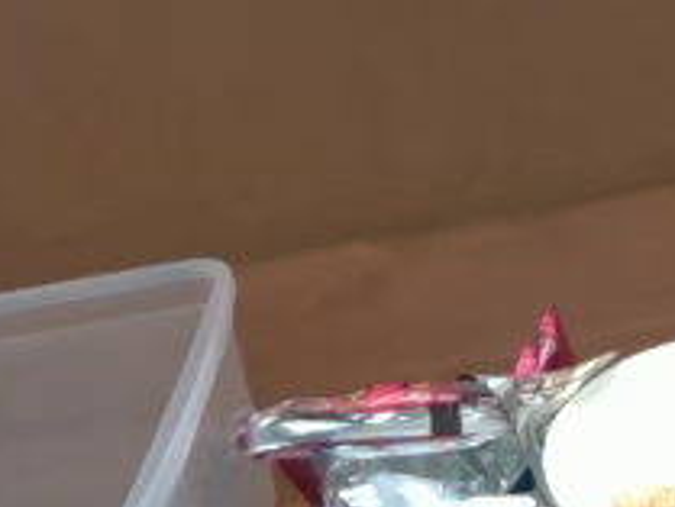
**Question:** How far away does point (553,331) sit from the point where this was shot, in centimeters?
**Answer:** 34.4

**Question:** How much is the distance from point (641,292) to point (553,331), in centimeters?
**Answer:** 17.1

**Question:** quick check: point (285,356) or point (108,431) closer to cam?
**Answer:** point (108,431)

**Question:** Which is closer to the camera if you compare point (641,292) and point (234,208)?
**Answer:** point (641,292)

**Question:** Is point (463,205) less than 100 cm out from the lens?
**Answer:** yes

